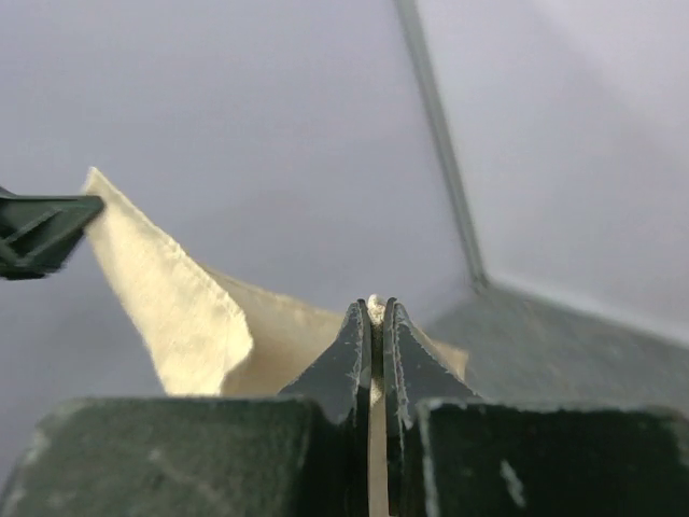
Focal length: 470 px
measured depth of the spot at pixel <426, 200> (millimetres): 1026
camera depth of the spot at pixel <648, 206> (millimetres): 666
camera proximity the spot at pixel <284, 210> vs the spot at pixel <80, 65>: spot at pixel <80, 65>
